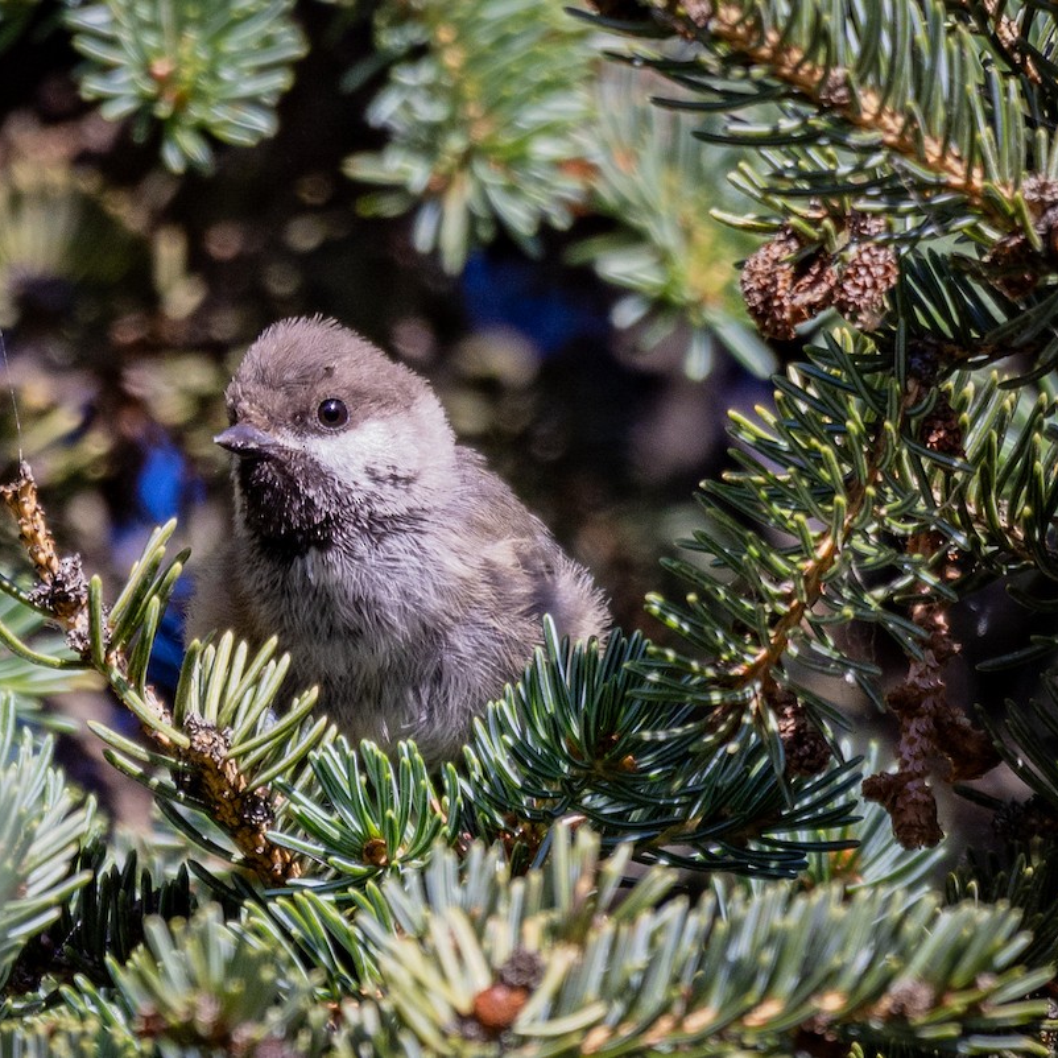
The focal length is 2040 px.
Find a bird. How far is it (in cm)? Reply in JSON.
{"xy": [377, 545], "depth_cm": 32.5}
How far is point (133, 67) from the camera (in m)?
0.28
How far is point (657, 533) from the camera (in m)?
0.35
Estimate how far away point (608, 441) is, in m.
0.36
